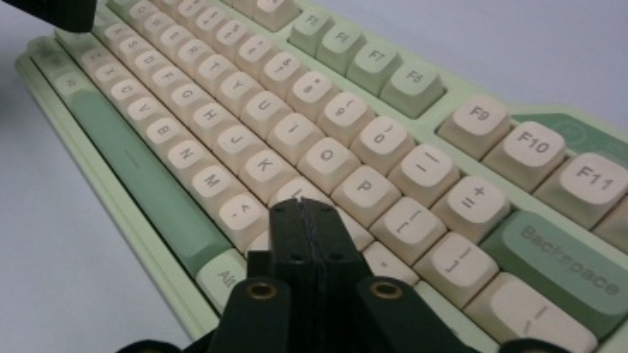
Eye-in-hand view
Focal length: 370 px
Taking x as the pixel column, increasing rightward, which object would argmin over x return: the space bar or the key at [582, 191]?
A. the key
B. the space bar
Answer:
B
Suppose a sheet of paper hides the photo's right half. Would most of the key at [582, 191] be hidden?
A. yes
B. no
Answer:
A
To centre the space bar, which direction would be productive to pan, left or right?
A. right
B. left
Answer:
B
